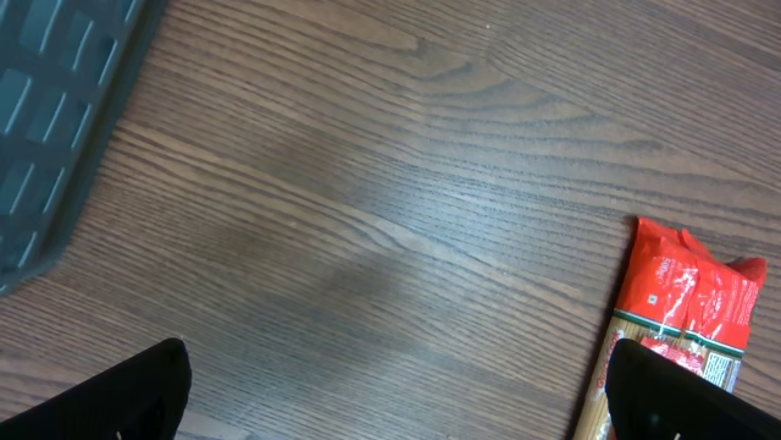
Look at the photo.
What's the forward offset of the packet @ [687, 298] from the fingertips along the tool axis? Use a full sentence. The along-axis distance from the fingertips to the packet works out to 13.1 centimetres.
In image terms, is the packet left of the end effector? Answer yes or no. no
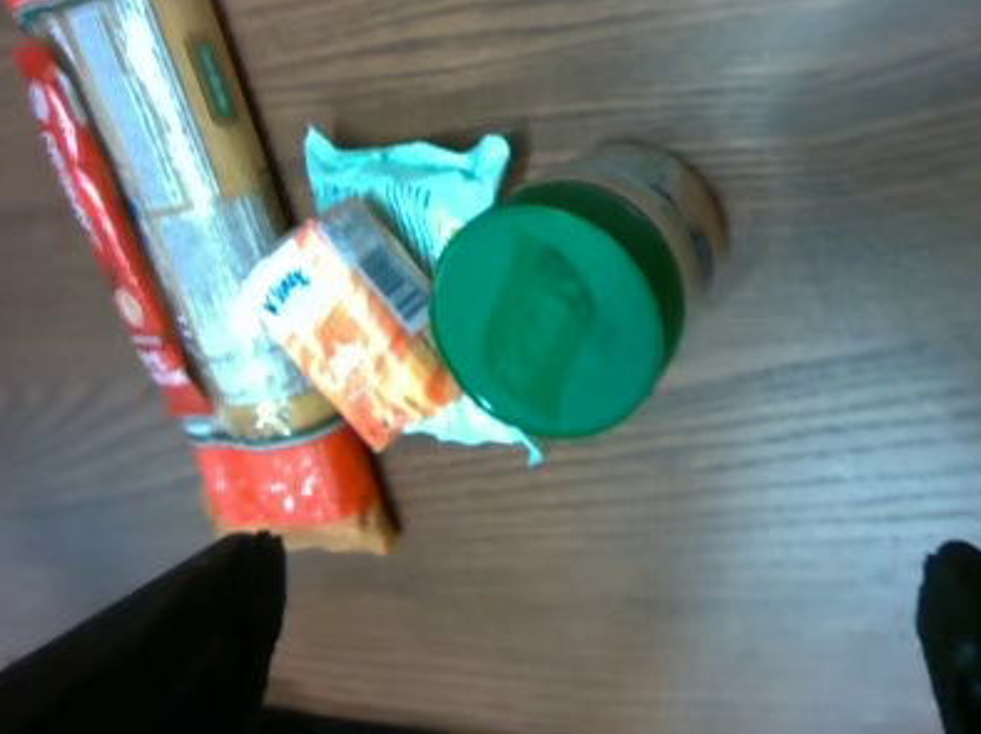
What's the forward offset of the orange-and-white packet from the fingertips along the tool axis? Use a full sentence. The along-axis distance from the fingertips to the orange-and-white packet works out to 15.7 centimetres.
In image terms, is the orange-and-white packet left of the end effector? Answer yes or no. yes
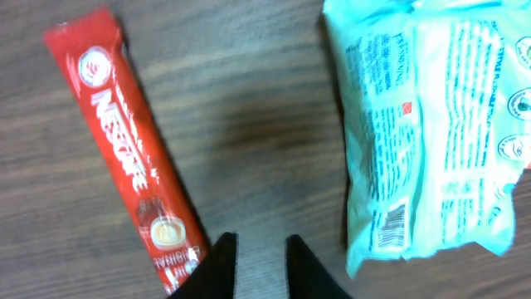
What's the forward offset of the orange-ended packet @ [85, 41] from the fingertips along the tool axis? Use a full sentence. The along-axis distance from the fingertips to the orange-ended packet works out to 5.4 centimetres.
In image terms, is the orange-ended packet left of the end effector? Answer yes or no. yes
